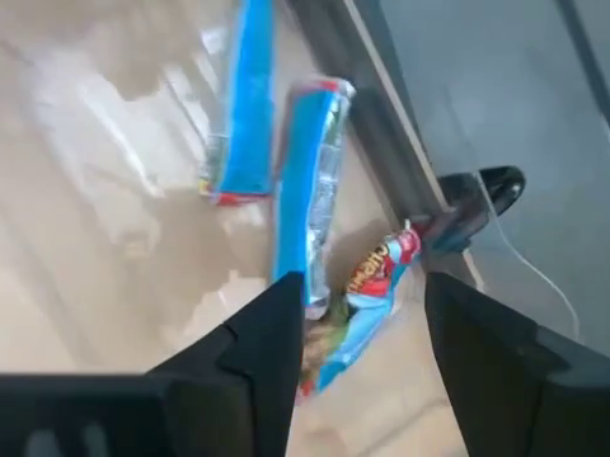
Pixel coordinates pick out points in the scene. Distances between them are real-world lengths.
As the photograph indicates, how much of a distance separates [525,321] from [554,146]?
0.884 ft

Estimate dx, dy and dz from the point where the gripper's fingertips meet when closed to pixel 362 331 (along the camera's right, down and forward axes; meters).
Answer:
(0.016, 0.036, 0.104)

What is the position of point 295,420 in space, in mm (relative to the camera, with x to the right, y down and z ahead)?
(-5, 113, 240)

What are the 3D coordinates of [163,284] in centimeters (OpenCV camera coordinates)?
(-7.4, 3.0, 21.8)

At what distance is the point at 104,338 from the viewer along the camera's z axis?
0.21 meters

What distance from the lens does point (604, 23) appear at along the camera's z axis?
30.4 centimetres

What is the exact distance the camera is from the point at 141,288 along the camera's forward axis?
0.21 metres

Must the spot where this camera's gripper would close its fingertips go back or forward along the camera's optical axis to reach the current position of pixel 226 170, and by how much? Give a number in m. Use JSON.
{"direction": "forward", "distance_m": 0.091}

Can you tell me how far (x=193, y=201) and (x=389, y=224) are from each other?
0.381 ft

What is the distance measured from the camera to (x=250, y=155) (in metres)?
0.20

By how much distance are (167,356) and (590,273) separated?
30.8cm

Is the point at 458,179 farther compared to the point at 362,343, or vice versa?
the point at 458,179

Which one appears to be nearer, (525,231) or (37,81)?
(37,81)

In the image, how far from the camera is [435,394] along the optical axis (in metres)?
0.26

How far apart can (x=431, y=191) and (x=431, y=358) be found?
0.11 metres

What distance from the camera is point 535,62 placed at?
0.933ft

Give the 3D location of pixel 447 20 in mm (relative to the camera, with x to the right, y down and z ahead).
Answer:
(92, -134, 259)

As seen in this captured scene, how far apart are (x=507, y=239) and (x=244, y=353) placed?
262 millimetres

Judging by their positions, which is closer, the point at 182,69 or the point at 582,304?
the point at 182,69

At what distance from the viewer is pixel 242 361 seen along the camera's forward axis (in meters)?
0.06

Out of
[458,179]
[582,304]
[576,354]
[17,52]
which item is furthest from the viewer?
[582,304]

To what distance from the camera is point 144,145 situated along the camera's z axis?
0.21 m

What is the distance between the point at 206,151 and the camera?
0.727 feet

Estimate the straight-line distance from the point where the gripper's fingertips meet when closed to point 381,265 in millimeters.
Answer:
104

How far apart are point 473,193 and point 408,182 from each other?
0.04m

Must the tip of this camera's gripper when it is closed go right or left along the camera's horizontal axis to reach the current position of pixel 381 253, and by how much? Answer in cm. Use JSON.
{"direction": "right", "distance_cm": 2.6}

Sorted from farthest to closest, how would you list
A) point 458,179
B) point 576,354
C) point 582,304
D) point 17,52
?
1. point 582,304
2. point 458,179
3. point 17,52
4. point 576,354
